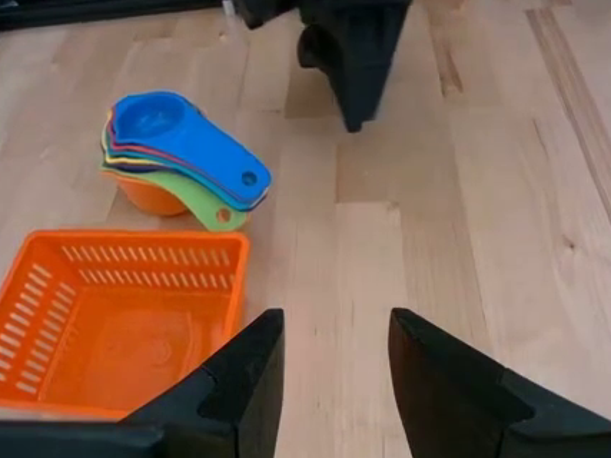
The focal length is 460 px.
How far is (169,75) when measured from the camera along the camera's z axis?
1.598 ft

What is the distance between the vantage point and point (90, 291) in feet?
1.085

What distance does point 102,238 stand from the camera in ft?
0.964

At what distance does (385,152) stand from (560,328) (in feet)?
0.603

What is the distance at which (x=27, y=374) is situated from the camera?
283 mm

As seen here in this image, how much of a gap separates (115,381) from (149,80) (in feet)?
1.058

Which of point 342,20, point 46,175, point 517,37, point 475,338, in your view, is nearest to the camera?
point 475,338

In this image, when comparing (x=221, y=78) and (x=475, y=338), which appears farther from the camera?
(x=221, y=78)

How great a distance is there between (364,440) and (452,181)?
203 mm

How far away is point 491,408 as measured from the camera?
0.203 feet

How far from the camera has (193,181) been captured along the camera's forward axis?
1.026 ft

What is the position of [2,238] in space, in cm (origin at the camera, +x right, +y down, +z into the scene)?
(-25.5, 0.8, 37.9)

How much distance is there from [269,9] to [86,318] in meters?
0.257

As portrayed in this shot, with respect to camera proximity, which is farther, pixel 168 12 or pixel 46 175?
pixel 168 12

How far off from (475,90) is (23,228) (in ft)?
1.344

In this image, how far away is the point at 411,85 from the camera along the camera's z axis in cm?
43.3

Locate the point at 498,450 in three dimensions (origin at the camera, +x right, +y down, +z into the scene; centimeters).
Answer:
(2.5, 2.9, 5.9)

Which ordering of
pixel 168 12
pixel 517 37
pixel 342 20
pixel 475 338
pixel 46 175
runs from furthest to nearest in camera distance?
pixel 168 12, pixel 517 37, pixel 46 175, pixel 342 20, pixel 475 338

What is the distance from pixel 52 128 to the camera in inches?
18.02

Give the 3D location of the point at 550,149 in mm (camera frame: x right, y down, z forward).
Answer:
(191, -62, 368)

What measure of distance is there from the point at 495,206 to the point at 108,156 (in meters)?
0.282

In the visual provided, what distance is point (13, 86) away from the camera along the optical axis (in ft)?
1.674

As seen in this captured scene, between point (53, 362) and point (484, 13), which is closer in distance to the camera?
point (53, 362)
